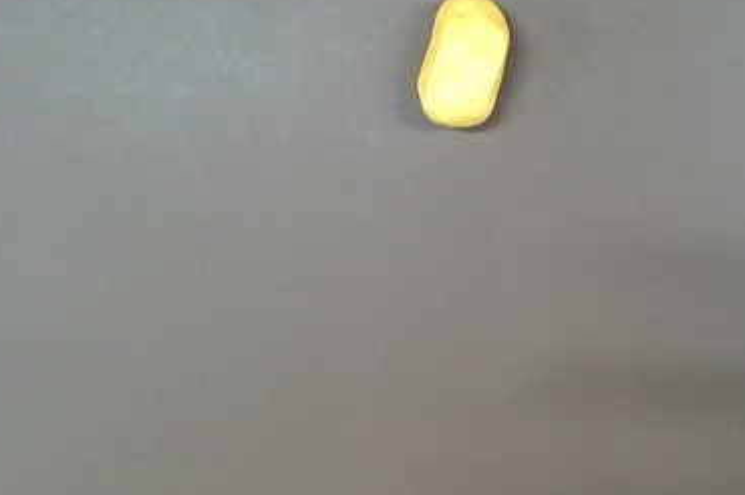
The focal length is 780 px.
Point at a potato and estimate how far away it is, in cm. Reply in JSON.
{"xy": [462, 61], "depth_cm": 53.7}
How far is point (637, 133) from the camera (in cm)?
59.9
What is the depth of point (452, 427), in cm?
65.0
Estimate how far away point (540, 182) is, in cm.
60.7
